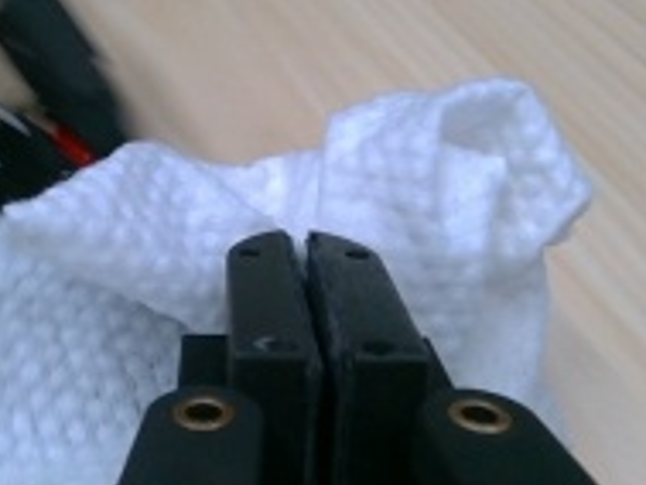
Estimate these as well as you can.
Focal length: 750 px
Q: Estimate depth: the surface at (x=196, y=350). A rough figure will do.
A: about 8 cm
Q: Looking at this photo, would you say the surface at (x=449, y=39) is nearer to the camera than the surface at (x=384, y=251)?
A: no
Q: If I drew a straight line from the surface at (x=610, y=343) to the surface at (x=384, y=251), how long would it be? A rough figure will do.
A: about 9 cm
